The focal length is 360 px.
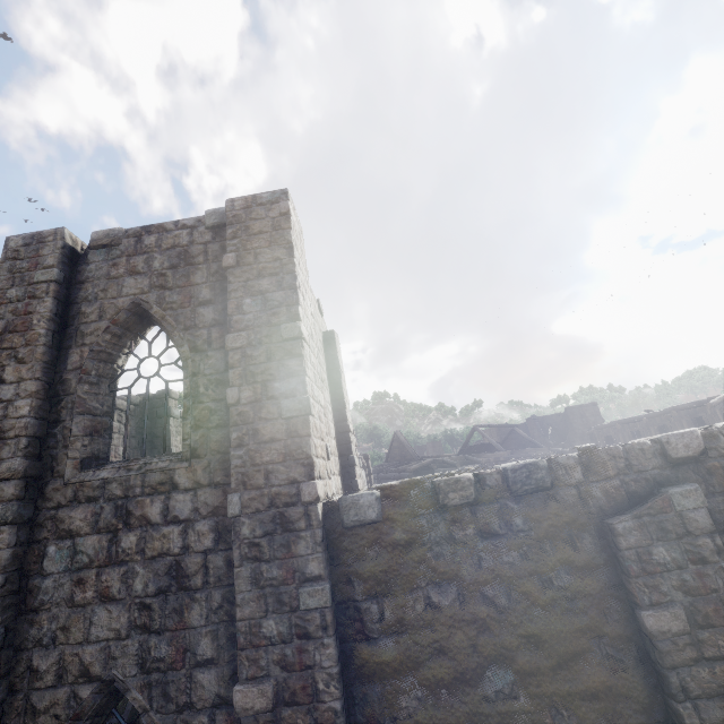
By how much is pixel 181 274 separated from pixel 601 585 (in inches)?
342

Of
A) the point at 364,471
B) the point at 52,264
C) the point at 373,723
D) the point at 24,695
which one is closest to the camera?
the point at 373,723

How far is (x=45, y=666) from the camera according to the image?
5125mm

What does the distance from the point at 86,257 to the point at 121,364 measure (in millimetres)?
2454

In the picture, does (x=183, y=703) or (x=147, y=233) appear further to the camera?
(x=147, y=233)

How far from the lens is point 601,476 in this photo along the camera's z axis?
546 cm

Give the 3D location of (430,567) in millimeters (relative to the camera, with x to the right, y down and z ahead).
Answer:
(989, 2967, 5230)

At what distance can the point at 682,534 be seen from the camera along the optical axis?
486cm

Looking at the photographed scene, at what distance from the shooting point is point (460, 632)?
4.95 m

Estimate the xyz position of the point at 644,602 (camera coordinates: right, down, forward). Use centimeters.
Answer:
(363, 309, 466)

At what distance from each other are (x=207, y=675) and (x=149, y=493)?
8.81 feet

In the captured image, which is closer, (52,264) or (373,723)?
(373,723)

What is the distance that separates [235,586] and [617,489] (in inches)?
224

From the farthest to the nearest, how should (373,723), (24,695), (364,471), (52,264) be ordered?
(364,471) → (52,264) → (24,695) → (373,723)

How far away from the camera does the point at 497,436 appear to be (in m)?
55.1

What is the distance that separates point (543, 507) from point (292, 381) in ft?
14.1

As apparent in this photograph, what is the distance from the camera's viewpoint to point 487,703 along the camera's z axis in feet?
15.4

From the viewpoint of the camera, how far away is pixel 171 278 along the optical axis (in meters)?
7.18

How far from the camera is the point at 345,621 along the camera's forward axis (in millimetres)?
5094

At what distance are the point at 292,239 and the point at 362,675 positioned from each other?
23.0 feet

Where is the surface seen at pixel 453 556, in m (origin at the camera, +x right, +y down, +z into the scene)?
(1.33, 2.82, 5.27)

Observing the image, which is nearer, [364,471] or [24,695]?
[24,695]

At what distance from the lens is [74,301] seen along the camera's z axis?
7188mm
